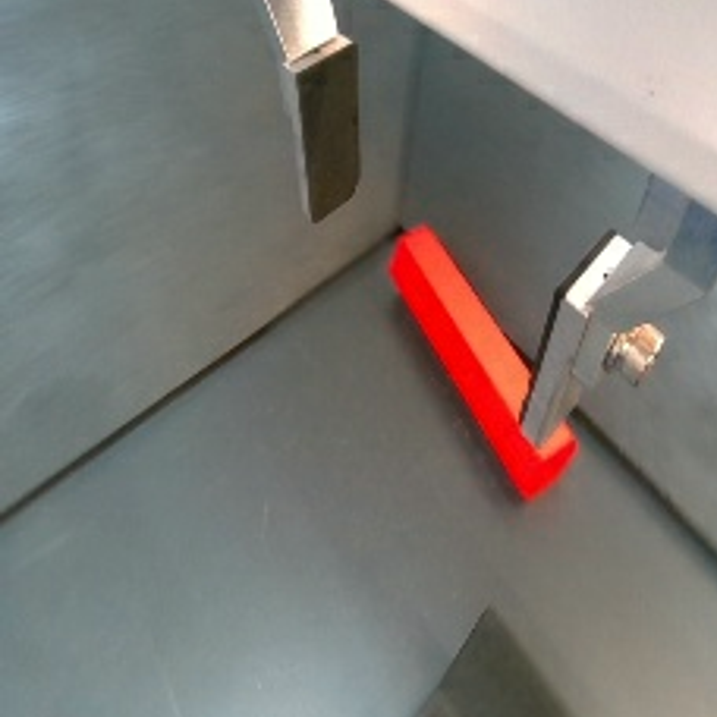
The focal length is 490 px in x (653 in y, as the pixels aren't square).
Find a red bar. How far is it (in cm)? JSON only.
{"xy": [470, 347], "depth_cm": 29.0}
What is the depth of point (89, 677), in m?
0.241
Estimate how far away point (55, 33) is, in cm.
26.9
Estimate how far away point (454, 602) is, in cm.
25.8
